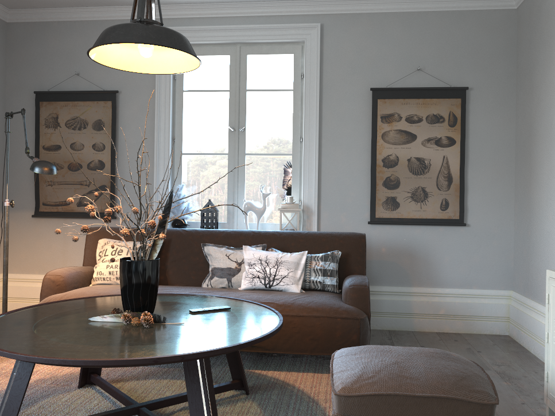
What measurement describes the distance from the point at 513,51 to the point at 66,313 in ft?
12.5

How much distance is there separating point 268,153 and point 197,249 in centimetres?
112

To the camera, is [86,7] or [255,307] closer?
[255,307]

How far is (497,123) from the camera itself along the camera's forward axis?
413 centimetres

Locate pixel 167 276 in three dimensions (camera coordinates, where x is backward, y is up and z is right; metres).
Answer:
(-3.80, -0.51, -0.81)

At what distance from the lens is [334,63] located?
4304 millimetres

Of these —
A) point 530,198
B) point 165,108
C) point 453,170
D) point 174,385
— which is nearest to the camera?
point 174,385

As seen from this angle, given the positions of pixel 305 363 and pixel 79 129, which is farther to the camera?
pixel 79 129

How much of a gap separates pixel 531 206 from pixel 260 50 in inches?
99.7

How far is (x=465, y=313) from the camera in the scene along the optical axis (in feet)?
13.5

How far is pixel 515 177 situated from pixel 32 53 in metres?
4.35

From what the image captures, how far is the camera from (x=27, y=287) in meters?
4.61

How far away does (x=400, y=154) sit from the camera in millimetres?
4195

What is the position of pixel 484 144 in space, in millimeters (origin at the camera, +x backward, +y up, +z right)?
(-4149, 522, 1695)

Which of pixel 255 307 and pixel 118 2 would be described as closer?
pixel 255 307

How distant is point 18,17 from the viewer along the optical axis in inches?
182

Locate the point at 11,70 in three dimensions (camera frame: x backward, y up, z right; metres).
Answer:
(-4.68, 1.25, -2.43)

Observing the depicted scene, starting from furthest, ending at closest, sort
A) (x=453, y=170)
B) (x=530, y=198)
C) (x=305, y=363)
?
(x=453, y=170) > (x=530, y=198) > (x=305, y=363)

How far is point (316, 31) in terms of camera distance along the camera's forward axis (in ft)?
14.1

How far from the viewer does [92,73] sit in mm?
4577

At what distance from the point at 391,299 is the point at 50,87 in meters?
3.55

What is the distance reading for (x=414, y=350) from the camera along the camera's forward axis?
6.61 ft

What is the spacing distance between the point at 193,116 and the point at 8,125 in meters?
1.50
